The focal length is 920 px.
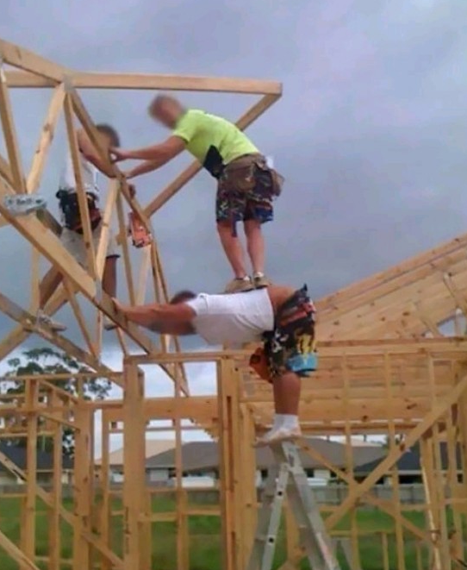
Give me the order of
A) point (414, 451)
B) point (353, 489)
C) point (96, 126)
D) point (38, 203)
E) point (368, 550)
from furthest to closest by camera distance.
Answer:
point (414, 451)
point (368, 550)
point (353, 489)
point (96, 126)
point (38, 203)

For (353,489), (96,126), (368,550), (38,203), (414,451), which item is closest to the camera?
(38,203)

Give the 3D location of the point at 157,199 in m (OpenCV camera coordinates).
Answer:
(-0.55, -0.62, 6.69)

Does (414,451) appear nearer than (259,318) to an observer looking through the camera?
No

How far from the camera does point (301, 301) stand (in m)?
4.81

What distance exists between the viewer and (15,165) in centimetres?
413

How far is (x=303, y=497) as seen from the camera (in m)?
4.67

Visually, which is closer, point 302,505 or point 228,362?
point 302,505

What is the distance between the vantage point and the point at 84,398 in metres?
10.3

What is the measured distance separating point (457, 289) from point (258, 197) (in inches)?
196

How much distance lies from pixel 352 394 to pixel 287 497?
14.7ft

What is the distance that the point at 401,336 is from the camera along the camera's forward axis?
9353 millimetres

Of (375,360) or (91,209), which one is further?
(375,360)

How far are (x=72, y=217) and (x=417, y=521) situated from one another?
583 inches

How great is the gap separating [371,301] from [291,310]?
4.18 meters

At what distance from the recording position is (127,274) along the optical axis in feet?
20.1

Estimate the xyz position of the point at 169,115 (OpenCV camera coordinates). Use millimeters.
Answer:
(-368, -969, 5306)

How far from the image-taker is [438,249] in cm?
906

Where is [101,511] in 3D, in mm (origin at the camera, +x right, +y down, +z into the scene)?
(-1582, 2711, 10964)

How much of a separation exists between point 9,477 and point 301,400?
2045cm

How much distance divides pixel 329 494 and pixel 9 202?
49.8 ft

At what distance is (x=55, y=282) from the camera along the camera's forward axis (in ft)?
22.0

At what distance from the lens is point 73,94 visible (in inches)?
194
